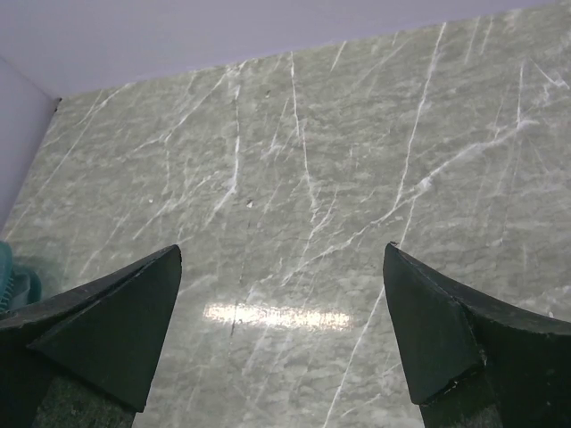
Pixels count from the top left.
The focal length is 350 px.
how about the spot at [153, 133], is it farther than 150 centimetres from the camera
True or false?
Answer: False
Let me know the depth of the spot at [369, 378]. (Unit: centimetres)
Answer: 36.1
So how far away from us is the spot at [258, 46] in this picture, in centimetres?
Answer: 60.4
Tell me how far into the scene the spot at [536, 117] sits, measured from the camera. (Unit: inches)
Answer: 16.5
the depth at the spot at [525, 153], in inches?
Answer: 15.9
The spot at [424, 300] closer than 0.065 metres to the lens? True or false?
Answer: False
